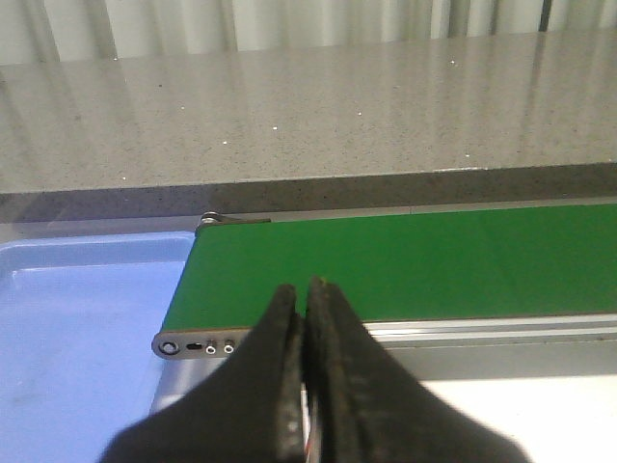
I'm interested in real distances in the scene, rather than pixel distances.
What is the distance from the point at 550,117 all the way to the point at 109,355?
590mm

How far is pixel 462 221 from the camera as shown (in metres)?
0.465

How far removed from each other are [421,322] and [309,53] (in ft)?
2.613

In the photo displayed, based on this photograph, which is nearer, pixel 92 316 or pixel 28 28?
pixel 92 316

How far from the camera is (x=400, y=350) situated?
42.2 centimetres

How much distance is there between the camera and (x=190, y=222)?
55.7 cm

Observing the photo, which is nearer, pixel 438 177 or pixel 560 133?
pixel 438 177

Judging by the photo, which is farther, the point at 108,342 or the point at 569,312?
the point at 108,342

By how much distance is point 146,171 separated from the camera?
0.565 m

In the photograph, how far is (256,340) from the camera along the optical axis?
0.089 m

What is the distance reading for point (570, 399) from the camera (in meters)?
0.373

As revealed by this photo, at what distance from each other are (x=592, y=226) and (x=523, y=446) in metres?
0.210

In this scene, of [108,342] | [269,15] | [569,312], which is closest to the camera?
[569,312]

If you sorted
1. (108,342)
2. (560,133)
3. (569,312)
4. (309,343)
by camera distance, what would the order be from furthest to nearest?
1. (560,133)
2. (108,342)
3. (569,312)
4. (309,343)

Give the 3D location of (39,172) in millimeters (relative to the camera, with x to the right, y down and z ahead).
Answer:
(-330, -46, 583)

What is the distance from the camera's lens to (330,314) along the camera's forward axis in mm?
99

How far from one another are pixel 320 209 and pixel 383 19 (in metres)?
0.669

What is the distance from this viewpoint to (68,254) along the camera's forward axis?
1.843ft

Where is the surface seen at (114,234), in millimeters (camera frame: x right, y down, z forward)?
(-233, 30, 567)

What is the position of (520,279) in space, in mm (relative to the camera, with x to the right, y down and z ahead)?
(173, 57, 390)

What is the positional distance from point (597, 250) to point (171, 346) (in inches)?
14.45

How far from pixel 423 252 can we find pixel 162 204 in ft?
0.980

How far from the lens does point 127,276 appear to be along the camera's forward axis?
54.3cm
